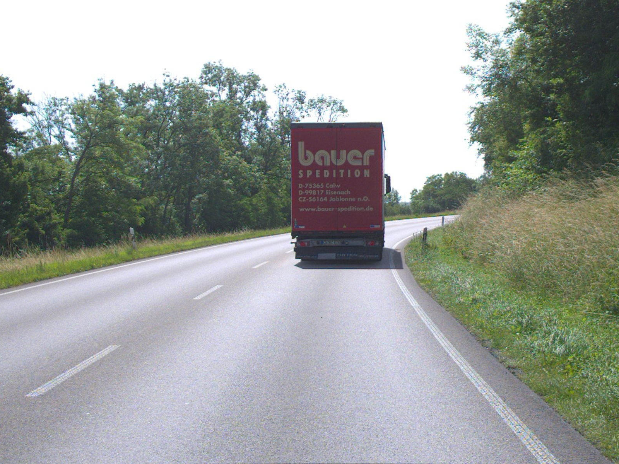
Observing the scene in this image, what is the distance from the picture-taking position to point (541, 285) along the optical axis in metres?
23.8

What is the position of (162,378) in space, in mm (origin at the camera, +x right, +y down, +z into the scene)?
(-1332, 1324, 12053)

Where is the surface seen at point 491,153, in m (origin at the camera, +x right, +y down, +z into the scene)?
(9.90, -4.26, 71.93)

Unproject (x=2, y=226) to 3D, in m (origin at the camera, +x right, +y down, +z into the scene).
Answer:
(-17.42, -0.34, 75.42)

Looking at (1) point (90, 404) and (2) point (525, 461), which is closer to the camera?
(2) point (525, 461)

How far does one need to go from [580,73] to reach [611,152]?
2.59m

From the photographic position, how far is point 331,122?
35899 millimetres

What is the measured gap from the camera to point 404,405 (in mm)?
10393

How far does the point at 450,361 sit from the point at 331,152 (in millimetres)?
22720

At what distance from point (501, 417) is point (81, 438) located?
305 cm

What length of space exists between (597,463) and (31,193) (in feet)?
242

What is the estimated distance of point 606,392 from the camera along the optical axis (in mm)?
10341

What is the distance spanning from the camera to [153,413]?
393 inches

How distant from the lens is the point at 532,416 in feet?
32.3

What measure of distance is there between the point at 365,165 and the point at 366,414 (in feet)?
85.5

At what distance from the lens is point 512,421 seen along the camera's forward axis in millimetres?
9719

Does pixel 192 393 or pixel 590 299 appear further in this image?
pixel 590 299

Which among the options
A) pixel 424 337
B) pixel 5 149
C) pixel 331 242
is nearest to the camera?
pixel 424 337

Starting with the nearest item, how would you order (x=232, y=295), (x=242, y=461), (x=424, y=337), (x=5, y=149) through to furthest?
1. (x=242, y=461)
2. (x=424, y=337)
3. (x=232, y=295)
4. (x=5, y=149)

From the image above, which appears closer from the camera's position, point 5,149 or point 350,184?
point 350,184

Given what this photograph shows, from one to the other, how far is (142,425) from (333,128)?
26.8 m

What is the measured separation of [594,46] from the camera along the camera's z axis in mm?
32904

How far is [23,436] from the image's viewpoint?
8984 millimetres
